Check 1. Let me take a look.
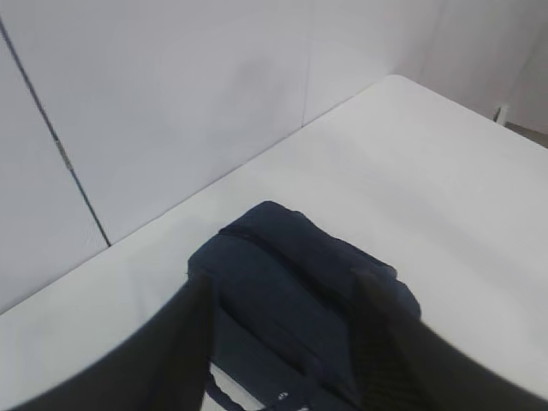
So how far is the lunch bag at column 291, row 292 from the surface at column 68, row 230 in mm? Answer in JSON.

{"answer_mm": 306}

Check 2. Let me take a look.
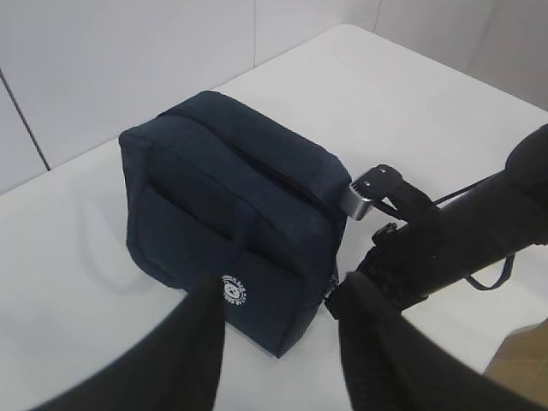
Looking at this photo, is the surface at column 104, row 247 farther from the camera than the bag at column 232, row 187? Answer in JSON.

{"answer": true}

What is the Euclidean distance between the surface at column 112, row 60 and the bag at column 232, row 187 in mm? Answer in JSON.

{"answer_mm": 315}

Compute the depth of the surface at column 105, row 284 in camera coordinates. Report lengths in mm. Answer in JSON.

{"answer_mm": 474}

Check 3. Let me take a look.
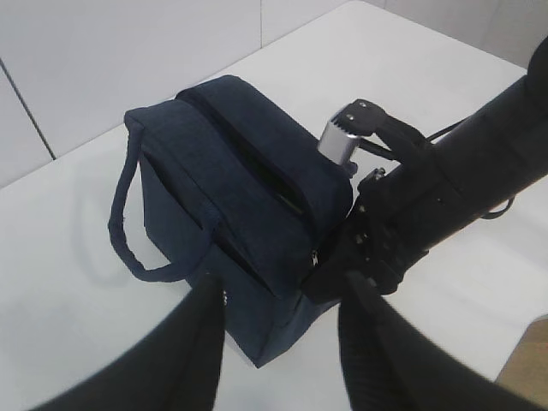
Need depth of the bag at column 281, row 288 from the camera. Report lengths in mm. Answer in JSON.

{"answer_mm": 300}

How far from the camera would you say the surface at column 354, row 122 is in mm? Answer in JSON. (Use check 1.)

{"answer_mm": 792}

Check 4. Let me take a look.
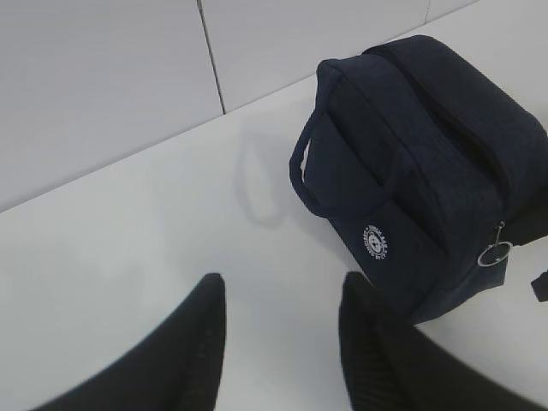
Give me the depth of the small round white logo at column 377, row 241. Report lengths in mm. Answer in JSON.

{"answer_mm": 375}

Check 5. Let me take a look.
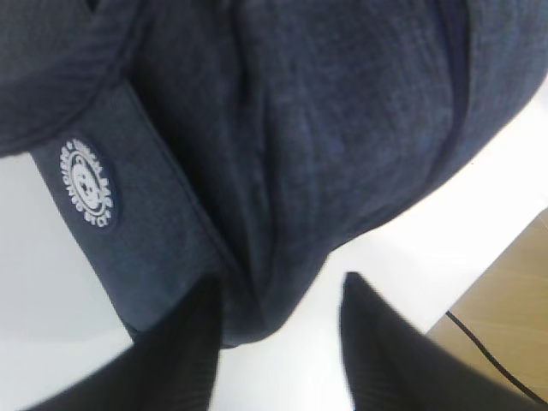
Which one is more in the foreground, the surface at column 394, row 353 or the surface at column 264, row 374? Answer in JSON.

{"answer": "surface at column 394, row 353"}

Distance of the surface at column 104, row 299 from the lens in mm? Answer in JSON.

{"answer_mm": 233}

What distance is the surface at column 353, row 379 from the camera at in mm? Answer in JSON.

{"answer_mm": 106}

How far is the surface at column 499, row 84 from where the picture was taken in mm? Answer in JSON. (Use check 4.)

{"answer_mm": 615}

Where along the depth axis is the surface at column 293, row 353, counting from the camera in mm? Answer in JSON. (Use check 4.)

{"answer_mm": 407}

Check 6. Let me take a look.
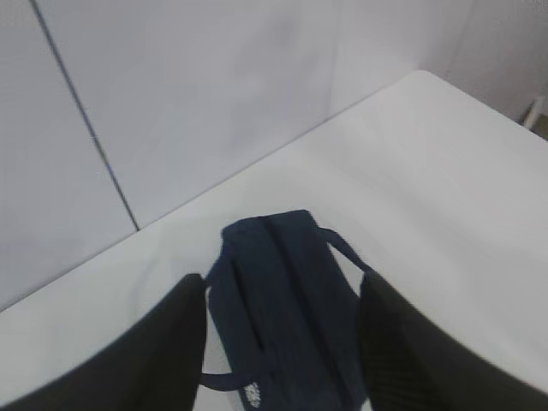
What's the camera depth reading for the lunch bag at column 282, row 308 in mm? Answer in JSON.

{"answer_mm": 382}

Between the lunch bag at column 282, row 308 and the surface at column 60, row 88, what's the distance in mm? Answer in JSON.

{"answer_mm": 291}

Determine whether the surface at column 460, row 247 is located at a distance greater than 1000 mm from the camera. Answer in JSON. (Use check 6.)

{"answer": false}

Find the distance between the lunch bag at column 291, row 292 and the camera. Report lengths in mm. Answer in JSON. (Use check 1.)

{"answer_mm": 367}

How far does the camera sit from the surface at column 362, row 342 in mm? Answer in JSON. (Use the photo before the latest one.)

{"answer_mm": 96}

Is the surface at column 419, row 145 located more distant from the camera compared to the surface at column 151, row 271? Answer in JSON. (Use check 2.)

{"answer": true}

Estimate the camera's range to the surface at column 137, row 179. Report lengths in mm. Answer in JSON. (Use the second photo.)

{"answer_mm": 376}

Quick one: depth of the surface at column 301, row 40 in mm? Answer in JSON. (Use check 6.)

{"answer_mm": 569}

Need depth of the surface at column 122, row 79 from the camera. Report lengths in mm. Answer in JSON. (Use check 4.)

{"answer_mm": 487}

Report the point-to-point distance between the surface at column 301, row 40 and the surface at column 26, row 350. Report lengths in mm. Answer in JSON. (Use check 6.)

{"answer_mm": 545}

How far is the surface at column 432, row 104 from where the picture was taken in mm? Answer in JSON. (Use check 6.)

{"answer_mm": 823}

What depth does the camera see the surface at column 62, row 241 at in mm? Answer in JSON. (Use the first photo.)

{"answer_mm": 517}

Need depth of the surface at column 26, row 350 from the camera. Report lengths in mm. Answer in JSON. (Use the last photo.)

{"answer_mm": 553}

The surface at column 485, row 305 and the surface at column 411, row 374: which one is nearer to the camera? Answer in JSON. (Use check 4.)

{"answer": "surface at column 411, row 374"}

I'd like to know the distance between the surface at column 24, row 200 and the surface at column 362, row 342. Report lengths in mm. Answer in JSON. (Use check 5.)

{"answer_mm": 209}

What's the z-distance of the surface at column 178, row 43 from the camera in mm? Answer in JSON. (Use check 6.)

{"answer_mm": 448}

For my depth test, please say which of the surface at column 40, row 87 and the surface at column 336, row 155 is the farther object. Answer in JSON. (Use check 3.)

{"answer": "surface at column 40, row 87"}

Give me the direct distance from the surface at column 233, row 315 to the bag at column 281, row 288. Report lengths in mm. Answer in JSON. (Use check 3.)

{"answer_mm": 87}

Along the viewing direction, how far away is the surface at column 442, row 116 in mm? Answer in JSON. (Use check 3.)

{"answer_mm": 643}

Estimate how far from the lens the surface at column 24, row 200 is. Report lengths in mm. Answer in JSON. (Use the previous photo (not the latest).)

{"answer_mm": 232}

